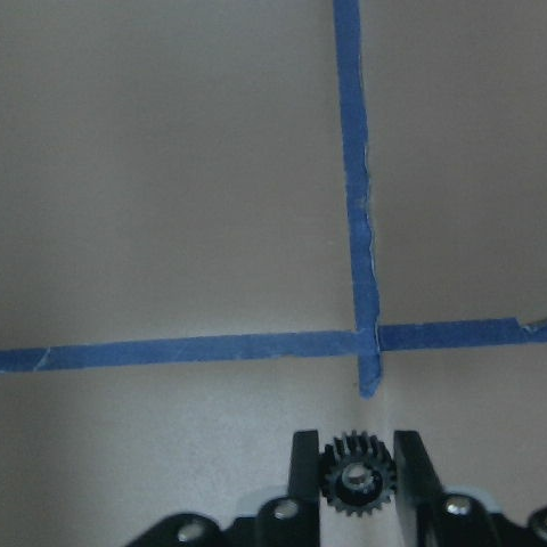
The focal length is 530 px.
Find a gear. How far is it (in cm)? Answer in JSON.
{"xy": [356, 464], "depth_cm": 15.6}
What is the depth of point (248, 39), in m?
0.208
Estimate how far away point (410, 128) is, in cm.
19.9
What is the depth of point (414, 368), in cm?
20.1
